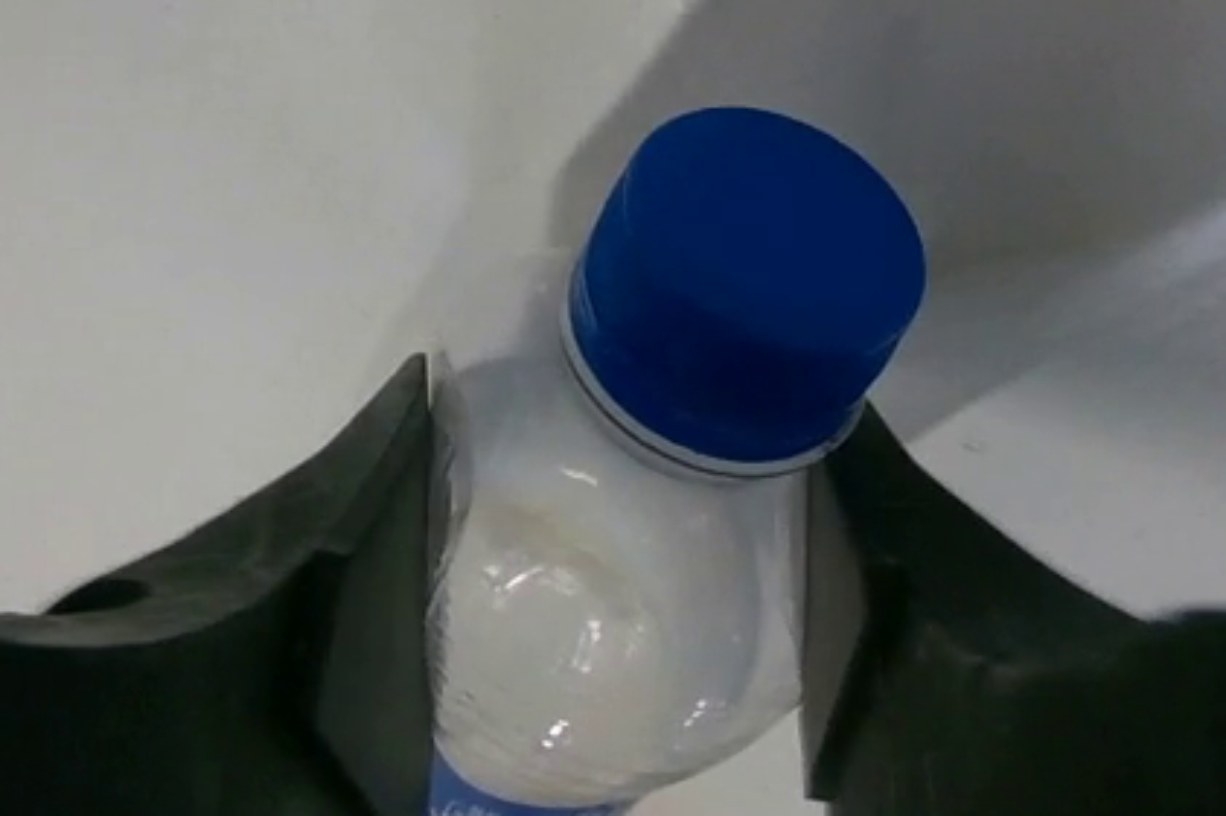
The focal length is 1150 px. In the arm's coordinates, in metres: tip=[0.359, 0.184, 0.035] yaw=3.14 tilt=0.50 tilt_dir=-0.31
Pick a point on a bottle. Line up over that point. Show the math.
Bottle: pixel (639, 595)
Spot straight below the gripper: (633, 386)
Error right in the image ≈ 0.018 m
Error up in the image ≈ 0.006 m (as if seen from straight overhead; perspective puts the point's pixel below the landing spot)
Image right, in the arm's axes = (cos(yaw), sin(yaw)) = (cos(3.14), sin(3.14)) = (-1.000, 0.002)
Image up, in the arm's axes = (-sin(yaw), cos(yaw)) = (-0.002, -1.000)
Move = error right × image right + error up × image up = 0.018 × (-1.000, 0.002) + 0.006 × (-0.002, -1.000) = (-0.018, -0.006) m
New position = tip + move = (0.359, 0.184) + (-0.018, -0.006) = (0.341, 0.178) m
Distance to move = √((-0.018)² + (-0.006)²) = 0.019 m
Lined up before moving (within 0.02 m)? 0.019 < 0.02, so yes
